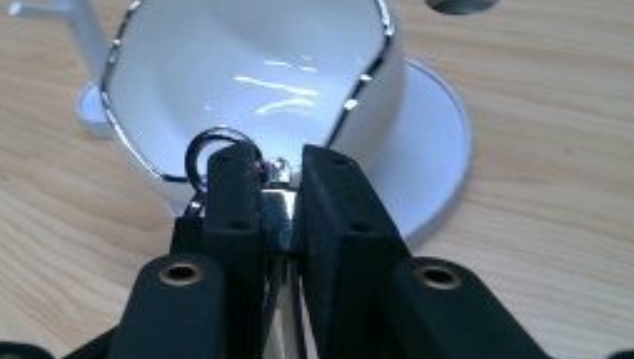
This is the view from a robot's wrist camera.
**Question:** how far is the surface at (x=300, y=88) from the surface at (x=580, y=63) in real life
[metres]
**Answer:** Best guess: 0.165 metres.

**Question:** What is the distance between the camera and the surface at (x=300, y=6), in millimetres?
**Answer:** Looks like 279 millimetres.

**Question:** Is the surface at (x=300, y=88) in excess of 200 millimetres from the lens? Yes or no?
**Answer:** Yes.

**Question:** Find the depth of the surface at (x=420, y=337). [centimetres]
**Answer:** 6.8 centimetres or so.

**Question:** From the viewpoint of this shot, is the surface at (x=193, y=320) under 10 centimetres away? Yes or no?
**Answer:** Yes.

